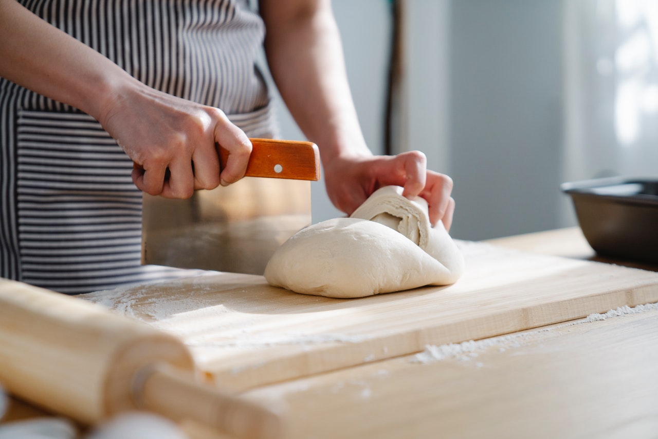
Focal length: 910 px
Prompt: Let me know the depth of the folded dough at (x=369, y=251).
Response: around 729 millimeters

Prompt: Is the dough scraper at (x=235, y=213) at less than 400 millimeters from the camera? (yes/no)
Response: no

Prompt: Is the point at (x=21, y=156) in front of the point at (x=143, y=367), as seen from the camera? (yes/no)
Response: no

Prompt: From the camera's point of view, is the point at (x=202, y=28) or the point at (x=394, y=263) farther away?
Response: the point at (x=202, y=28)

